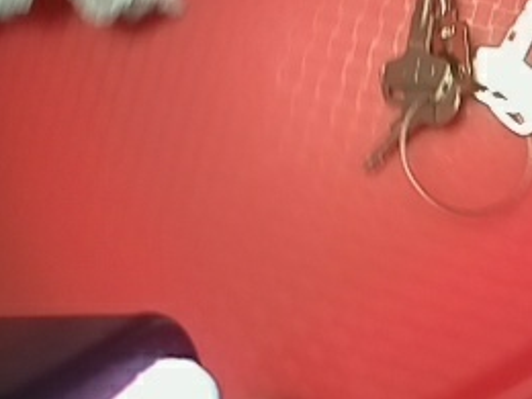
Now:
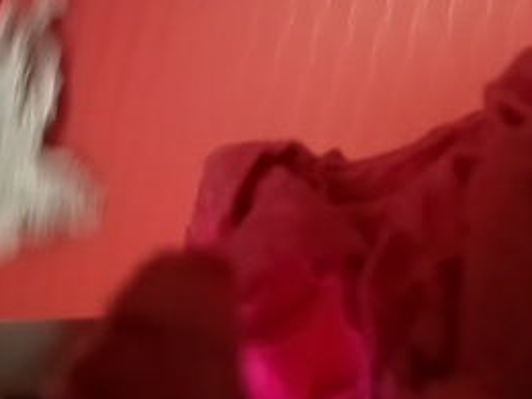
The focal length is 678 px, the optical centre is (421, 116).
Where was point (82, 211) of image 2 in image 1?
[171, 3]
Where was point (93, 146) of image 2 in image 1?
out of view
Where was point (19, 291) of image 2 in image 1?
[122, 62]
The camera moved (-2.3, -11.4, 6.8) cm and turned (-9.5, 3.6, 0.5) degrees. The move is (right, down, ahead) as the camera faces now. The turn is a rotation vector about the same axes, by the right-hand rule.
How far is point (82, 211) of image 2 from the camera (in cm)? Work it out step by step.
Same point in image 1: (171, 3)
Lens distortion: too large to triangulate
Estimated depth: about 18.2 cm
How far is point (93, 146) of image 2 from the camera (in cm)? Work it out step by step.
Same point in image 1: out of view, so can't triangulate
Estimated depth: about 18.2 cm
